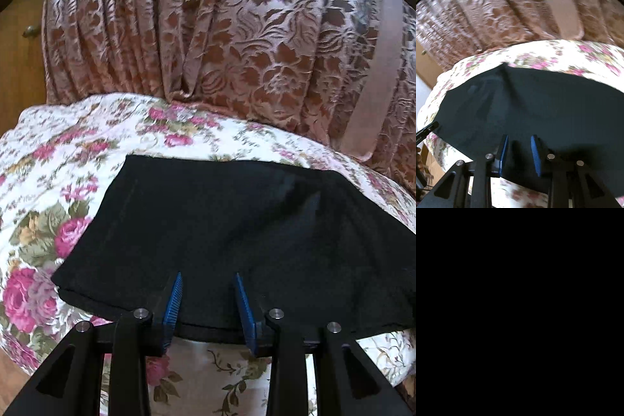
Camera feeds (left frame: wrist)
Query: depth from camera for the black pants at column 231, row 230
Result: Around 17.9 centimeters.
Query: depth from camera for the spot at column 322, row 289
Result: Around 14.8 centimeters.
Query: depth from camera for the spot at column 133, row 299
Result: Around 12.2 centimeters.
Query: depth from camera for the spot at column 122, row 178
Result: Around 20.7 centimeters.
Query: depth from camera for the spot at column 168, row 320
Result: Around 7.5 centimeters.
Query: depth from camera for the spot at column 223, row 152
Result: Around 32.4 centimeters.
